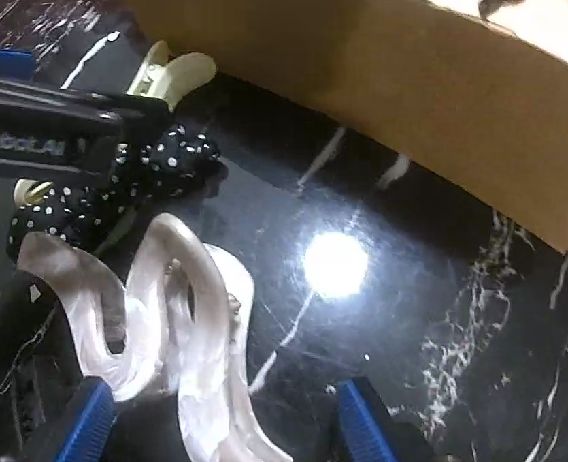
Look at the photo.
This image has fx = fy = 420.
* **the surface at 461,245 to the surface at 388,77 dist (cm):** 7
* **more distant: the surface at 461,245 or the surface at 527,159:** surface at 461,245
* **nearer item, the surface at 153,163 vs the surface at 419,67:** surface at 419,67
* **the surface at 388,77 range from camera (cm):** 14
